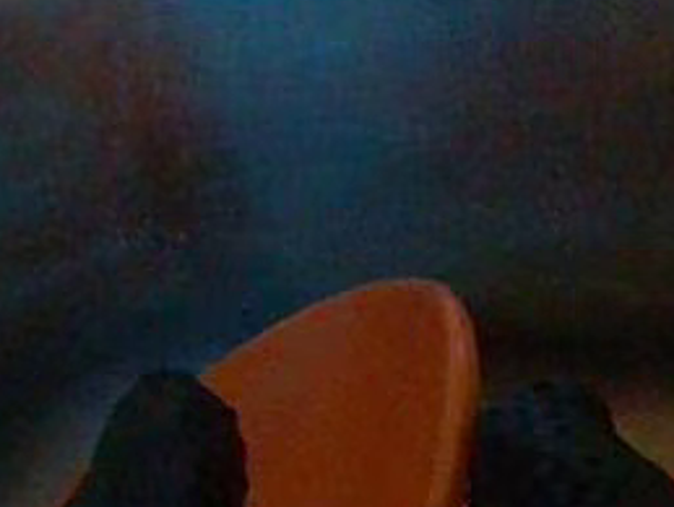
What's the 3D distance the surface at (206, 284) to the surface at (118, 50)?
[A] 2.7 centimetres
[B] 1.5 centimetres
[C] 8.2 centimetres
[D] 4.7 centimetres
[C] 8.2 centimetres

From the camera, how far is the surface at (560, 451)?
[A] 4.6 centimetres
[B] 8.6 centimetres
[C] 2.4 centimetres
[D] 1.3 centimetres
[B] 8.6 centimetres

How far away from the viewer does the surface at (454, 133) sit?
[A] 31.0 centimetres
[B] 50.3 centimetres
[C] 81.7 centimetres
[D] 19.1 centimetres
[A] 31.0 centimetres

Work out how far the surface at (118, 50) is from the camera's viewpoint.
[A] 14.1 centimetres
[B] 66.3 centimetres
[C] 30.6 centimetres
[C] 30.6 centimetres

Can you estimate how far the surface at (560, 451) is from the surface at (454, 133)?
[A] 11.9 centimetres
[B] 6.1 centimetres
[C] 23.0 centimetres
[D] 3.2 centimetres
[C] 23.0 centimetres

